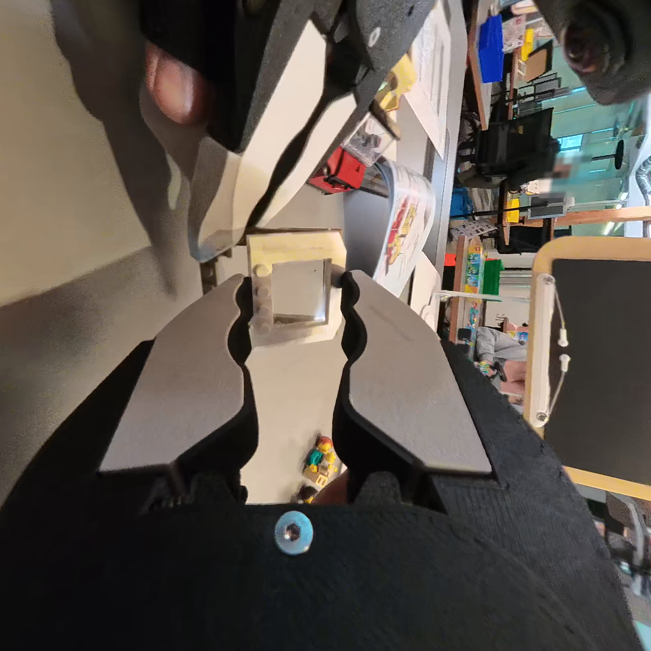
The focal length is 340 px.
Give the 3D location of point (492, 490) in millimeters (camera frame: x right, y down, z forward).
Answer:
(29, 28, 64)

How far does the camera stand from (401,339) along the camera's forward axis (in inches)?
3.78

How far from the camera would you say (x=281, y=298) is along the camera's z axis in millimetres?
133

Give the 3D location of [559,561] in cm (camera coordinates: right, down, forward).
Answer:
(3.4, 3.4, 5.6)

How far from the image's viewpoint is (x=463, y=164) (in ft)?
14.70

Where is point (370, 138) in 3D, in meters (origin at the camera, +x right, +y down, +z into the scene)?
(0.029, -0.128, 0.221)

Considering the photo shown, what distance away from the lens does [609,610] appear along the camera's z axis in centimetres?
5.2

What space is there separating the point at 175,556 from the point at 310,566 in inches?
0.75

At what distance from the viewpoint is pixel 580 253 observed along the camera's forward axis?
0.52 metres

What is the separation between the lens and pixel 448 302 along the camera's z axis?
6.164 feet

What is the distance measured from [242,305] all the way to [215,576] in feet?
0.26

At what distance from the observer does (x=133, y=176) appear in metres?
0.14

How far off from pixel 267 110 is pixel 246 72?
1.3 cm

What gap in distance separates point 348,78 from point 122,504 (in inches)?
5.94

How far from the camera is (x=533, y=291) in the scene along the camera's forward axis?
0.52 metres

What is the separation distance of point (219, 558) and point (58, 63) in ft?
0.54

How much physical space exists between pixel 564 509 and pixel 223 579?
5.6 centimetres

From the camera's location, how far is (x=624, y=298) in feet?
1.62
